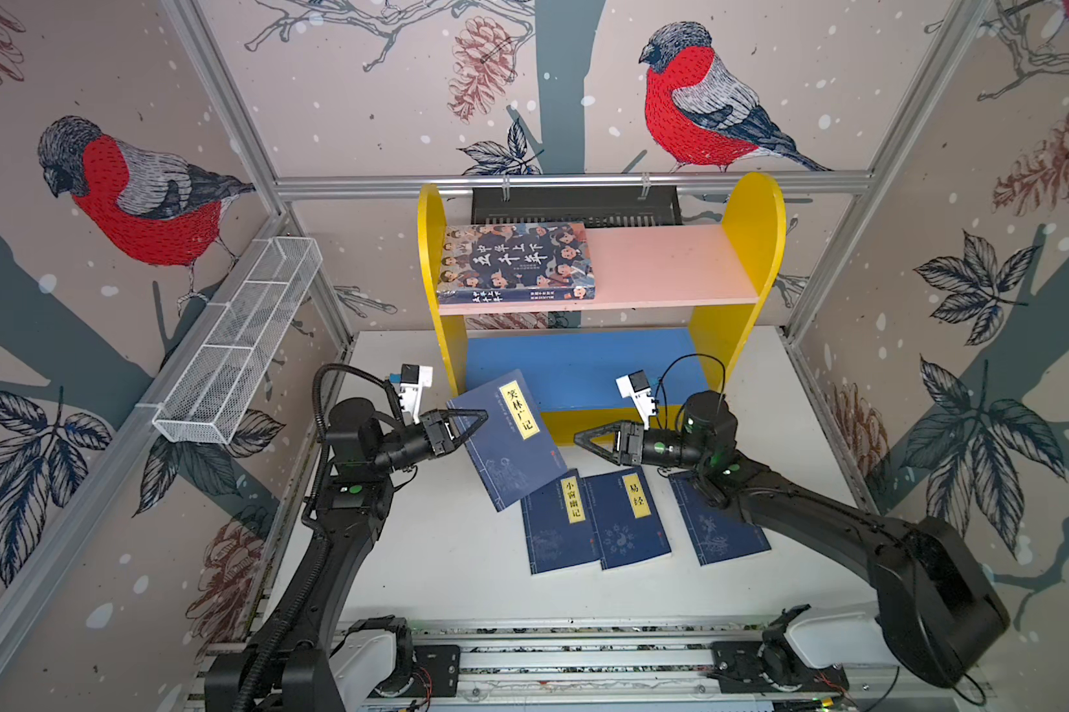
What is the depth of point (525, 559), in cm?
86.0
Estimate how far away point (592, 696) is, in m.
0.730
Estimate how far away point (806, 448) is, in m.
1.004
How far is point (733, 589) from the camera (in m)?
0.833
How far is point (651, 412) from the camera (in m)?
0.723
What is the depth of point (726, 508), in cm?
63.5
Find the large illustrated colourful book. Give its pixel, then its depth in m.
(494, 262), 0.729 m
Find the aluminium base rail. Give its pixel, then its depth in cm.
(556, 665), 76.1 cm
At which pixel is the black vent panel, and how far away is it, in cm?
(642, 209), 95.3 cm
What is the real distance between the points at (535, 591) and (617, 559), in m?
0.156
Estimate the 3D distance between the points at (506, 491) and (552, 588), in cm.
24.7
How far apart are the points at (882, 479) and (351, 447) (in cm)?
100.0
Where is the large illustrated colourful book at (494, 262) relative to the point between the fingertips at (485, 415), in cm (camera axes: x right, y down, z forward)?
1.5, -23.7, -0.8
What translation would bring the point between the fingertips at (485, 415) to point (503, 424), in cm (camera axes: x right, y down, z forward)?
2.7, 1.5, 0.8
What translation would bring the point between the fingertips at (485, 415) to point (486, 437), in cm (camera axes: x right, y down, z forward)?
0.2, 3.3, -0.9
